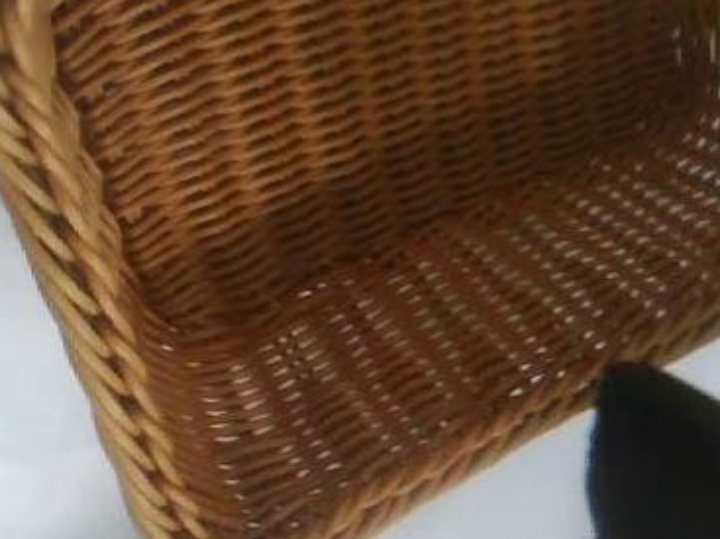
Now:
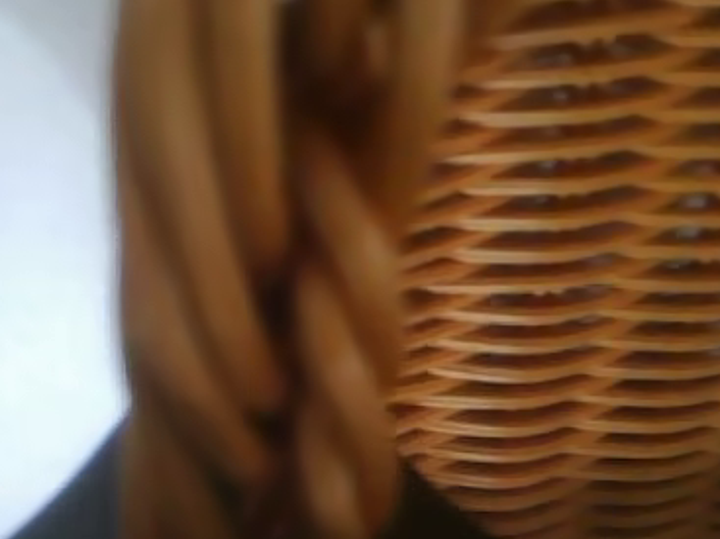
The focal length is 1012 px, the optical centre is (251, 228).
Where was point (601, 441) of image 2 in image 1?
[258, 196]
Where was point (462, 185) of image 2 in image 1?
[130, 86]
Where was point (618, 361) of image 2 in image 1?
[245, 150]
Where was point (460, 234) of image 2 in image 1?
[139, 110]
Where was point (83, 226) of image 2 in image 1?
out of view
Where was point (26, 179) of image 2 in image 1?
out of view
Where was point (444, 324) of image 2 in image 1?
[151, 157]
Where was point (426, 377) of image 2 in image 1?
[153, 187]
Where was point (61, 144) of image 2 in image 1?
out of view
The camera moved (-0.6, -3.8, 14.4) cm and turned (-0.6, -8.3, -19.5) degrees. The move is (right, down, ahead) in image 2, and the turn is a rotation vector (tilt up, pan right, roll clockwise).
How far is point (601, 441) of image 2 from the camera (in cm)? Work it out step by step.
Same point in image 1: (258, 196)
Lens distortion: small
Corrected for the turn = (258, 196) rotated by (0.6, 8.3, 19.5) degrees = (415, 214)
Disparity in y = 214 - 441 = -227 px
Pixels from centre = 214 - 228 = -14 px
Depth = (focal length × move down - pixels from centre × move ahead) / disparity = (1012 × (-3.8) - (-14) × 14.4) / (-227) = (-3845.6 - (-201.6)) / (-227) = -3644 / (-227) = 16.1 cm
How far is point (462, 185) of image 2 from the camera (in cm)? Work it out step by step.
Same point in image 1: (130, 86)
Lens distortion: small
Corrected for the turn = (130, 86) rotated by (0.6, 8.3, 19.5) degrees = (330, 68)
Disparity in x = 330 - 462 = -132 px
Pixels from centre = 330 - 251 = 79 px
Depth = (focal length × move right - pixels from centre × move ahead) / disparity = (1012 × (-0.6) - 79 × 14.4) / (-132) = (-607.2 - 1137.6) / (-132) = -1744.8 / (-132) = 13.2 cm
